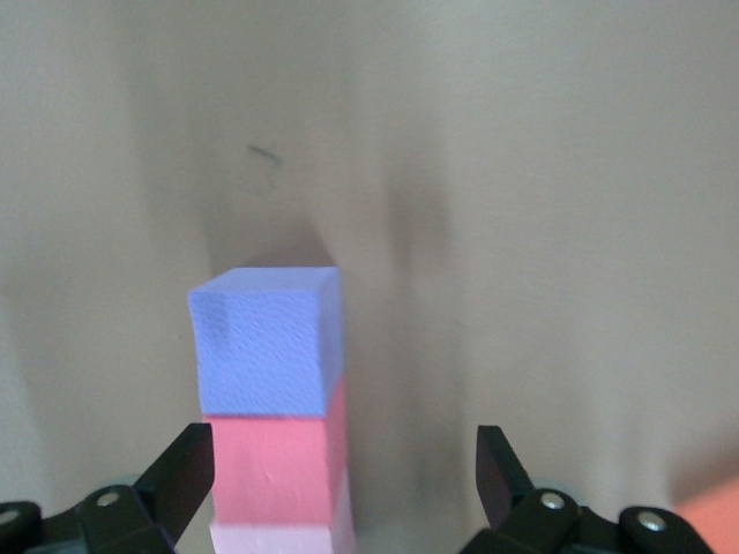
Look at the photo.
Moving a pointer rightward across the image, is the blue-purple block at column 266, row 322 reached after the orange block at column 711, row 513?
no
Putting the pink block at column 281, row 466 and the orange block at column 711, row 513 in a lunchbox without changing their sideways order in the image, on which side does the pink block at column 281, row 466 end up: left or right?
left
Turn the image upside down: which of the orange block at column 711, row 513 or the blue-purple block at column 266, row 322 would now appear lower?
the blue-purple block
